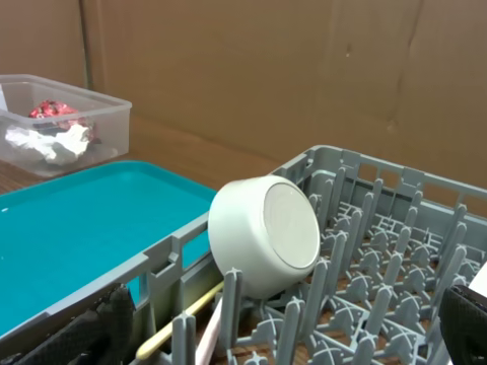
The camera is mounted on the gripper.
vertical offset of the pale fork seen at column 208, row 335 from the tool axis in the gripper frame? Down by 14.7 centimeters
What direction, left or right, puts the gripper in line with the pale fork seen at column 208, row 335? Left
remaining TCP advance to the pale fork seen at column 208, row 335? Approximately 11.2 centimeters
